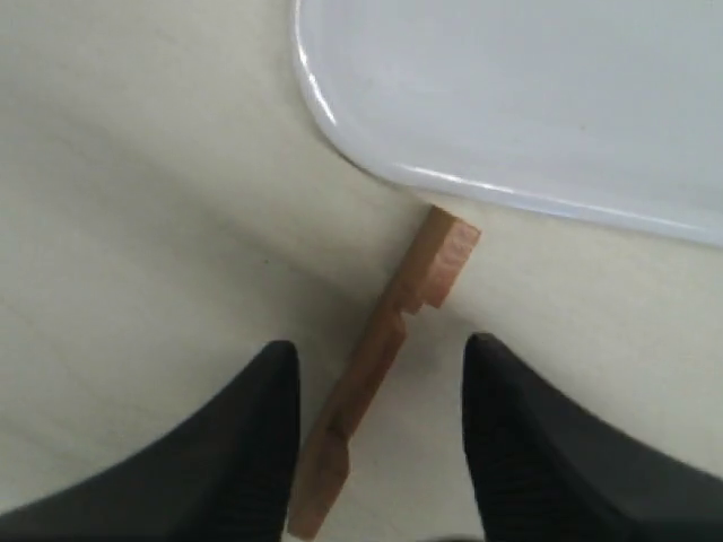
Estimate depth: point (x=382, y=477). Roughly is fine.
approx. 14 cm
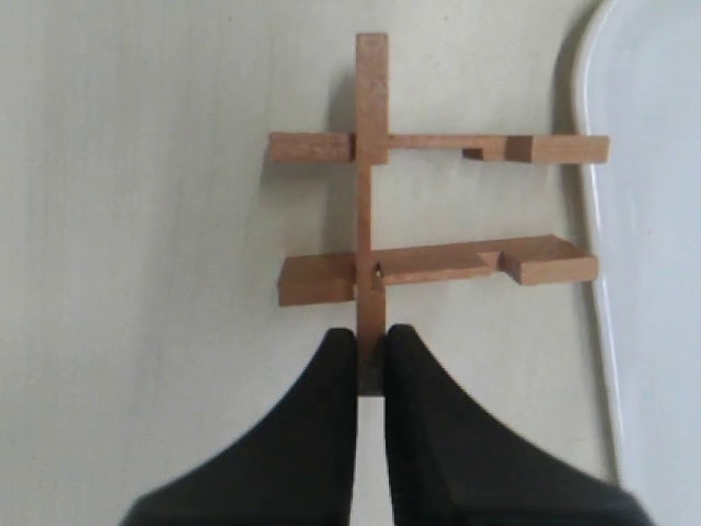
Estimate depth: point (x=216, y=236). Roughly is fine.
approx. 14 cm
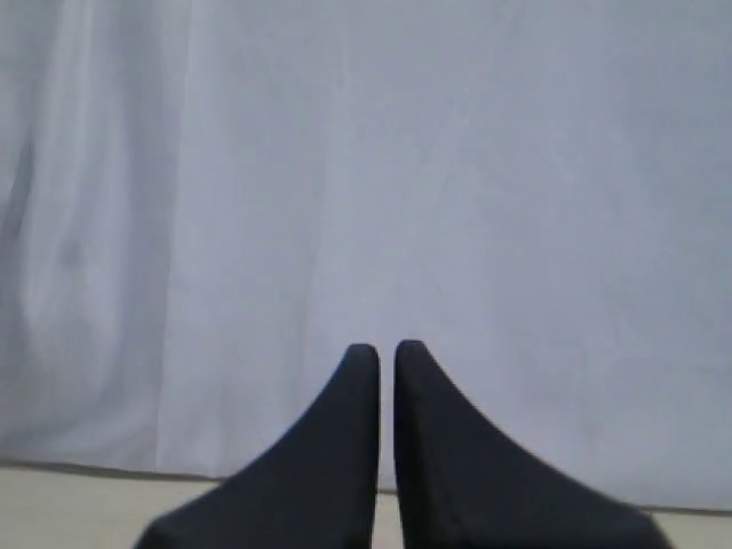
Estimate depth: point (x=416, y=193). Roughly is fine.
approx. 68 cm
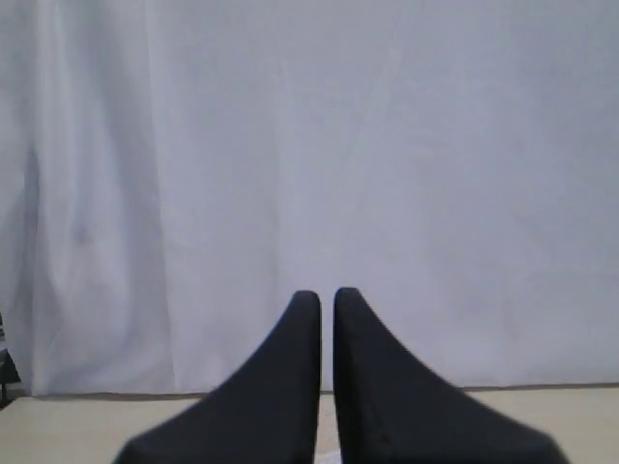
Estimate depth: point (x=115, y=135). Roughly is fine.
approx. 75 cm
